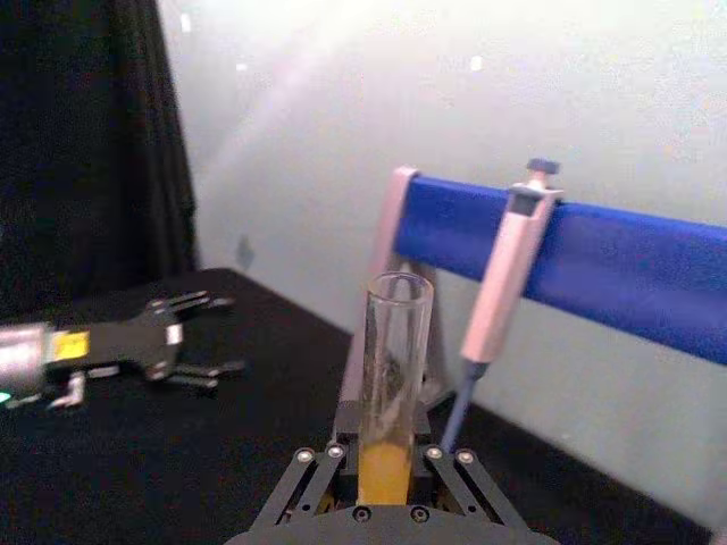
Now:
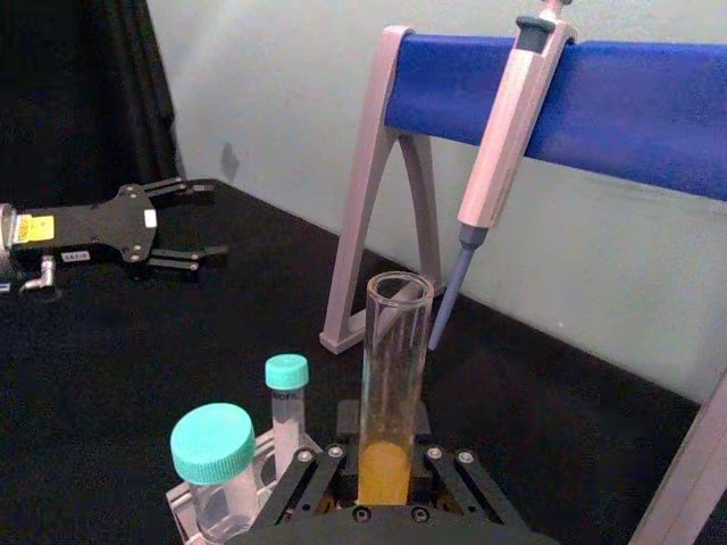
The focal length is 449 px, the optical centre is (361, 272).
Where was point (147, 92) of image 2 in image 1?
[172, 188]
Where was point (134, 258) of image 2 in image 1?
[158, 375]
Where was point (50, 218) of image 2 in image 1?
[82, 336]
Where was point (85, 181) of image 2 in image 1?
[107, 267]
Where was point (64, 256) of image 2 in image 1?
[92, 372]
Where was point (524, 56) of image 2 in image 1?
[517, 219]
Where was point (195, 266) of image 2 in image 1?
[215, 382]
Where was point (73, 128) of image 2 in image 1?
[101, 220]
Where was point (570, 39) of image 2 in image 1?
[559, 200]
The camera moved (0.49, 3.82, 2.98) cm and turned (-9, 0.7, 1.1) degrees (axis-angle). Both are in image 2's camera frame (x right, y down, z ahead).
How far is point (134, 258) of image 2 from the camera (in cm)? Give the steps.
Match in image 1: (158, 375)
Lens distortion: small
With the camera's turn undone = (158, 375) rotated by (9, -0.7, -1.1) degrees = (158, 307)
Disparity in y = 307 - 258 = 49 px
Pixels from centre = 307 - 272 = 35 px
Depth = (focal length · move down - pixels from centre · move ahead) / disparity = (449 · 3.82 - 35 · 2.98) / 49 = (1715.18 - 104.3) / 49 = 1610.88 / 49 = 32.9 cm
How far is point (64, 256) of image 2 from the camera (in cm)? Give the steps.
Match in image 1: (92, 372)
Lens distortion: small
With the camera's turn undone = (92, 372) rotated by (9, -0.7, -1.1) degrees = (92, 305)
Disparity in y = 305 - 256 = 49 px
Pixels from centre = 305 - 272 = 33 px
Depth = (focal length · move down - pixels from centre · move ahead) / disparity = (449 · 3.82 - 33 · 2.98) / 49 = (1715.18 - 98.34) / 49 = 1616.84 / 49 = 33.0 cm
